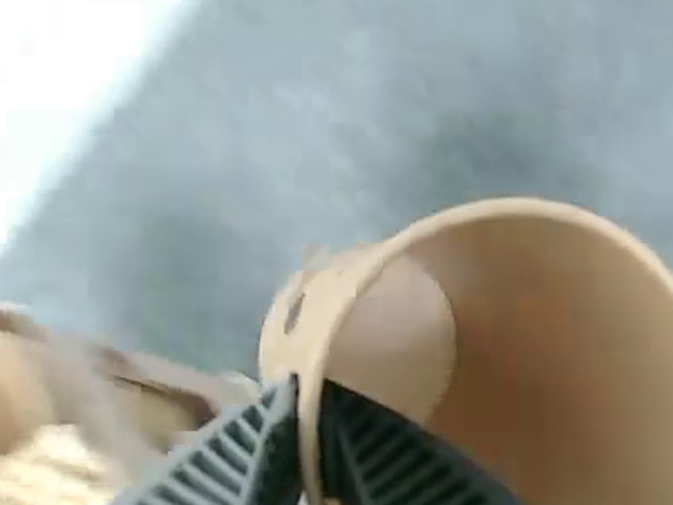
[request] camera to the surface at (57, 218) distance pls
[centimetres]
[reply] That's 37.0 centimetres.
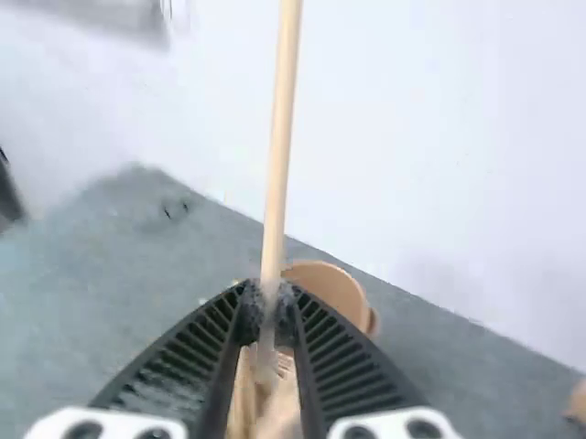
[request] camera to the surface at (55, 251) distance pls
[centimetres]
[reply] That's 59.8 centimetres.
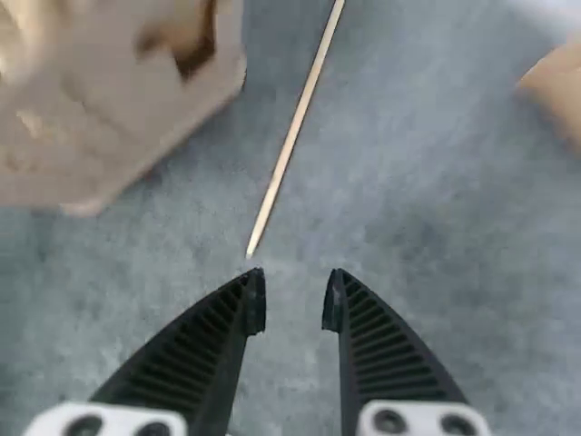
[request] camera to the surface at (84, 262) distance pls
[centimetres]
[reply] That's 24.9 centimetres.
